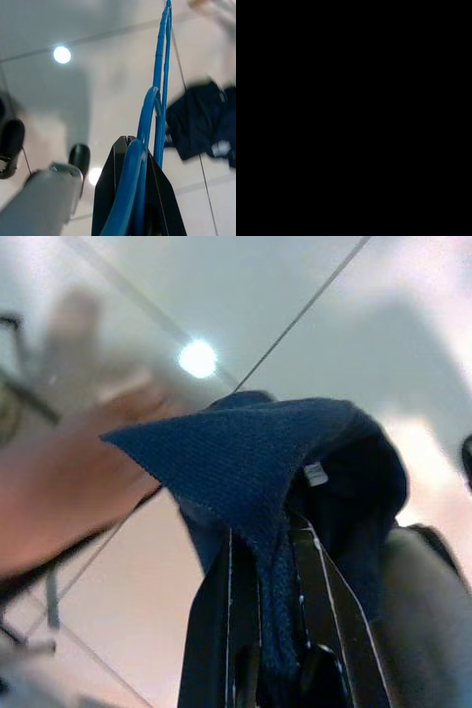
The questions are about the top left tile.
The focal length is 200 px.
Comparing point [222, 178] with point [125, 155], the nearer to the camera is point [125, 155].
Looking at point [156, 92] and point [225, 133], the camera sits closer to point [156, 92].
Point [65, 149] lies at roughly 67.4 centimetres from the camera.
From the lens, point [55, 132] is about 66.9 centimetres away.
From point [55, 132] to point [156, 92] it is 60.3 centimetres.
Point [109, 102] is at a depth of 66.6 centimetres.
